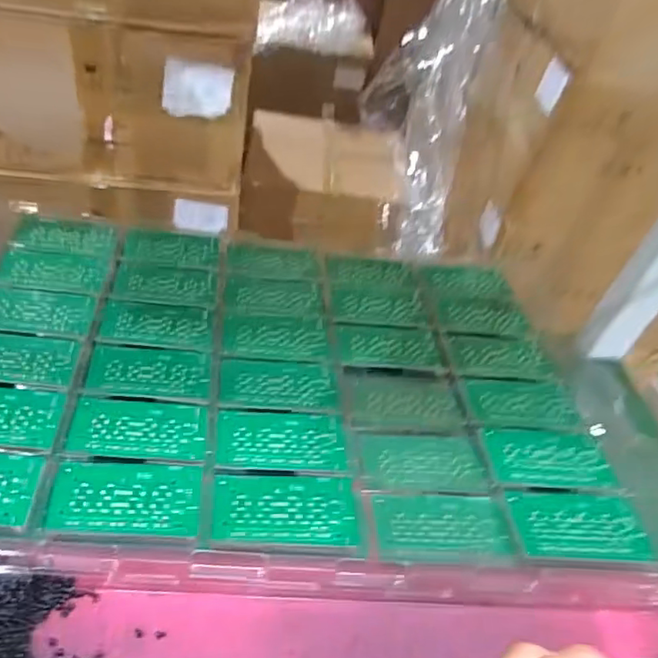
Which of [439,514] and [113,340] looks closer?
[439,514]

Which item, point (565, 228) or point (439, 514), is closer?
point (439, 514)

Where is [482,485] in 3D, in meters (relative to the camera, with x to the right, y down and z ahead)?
(0.124, 0.133, 0.470)

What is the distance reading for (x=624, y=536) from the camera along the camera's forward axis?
446 millimetres

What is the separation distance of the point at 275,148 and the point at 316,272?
139.7 cm

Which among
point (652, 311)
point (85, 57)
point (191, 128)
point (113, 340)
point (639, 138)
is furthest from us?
point (639, 138)

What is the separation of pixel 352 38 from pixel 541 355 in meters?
1.829

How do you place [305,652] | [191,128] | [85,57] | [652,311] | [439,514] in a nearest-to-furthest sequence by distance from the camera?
[305,652] → [439,514] → [652,311] → [85,57] → [191,128]

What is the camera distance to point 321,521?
1.313 feet

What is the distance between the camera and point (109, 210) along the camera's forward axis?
1110 millimetres

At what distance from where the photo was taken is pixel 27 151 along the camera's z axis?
101.3 cm

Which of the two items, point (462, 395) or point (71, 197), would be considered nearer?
point (462, 395)

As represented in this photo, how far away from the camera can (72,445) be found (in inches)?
15.98

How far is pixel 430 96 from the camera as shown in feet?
5.016

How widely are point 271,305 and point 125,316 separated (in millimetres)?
152

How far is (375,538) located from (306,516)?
5.7 centimetres

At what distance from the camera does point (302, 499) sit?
0.413m

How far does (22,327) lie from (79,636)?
296mm

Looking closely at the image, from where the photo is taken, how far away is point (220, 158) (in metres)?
1.097

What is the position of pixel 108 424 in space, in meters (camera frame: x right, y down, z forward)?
(-0.180, 0.078, 0.433)

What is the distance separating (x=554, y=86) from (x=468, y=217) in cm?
36.1

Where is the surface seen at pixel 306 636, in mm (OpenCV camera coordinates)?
(-15, 212, 357)

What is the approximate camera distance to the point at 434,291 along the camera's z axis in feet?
2.246
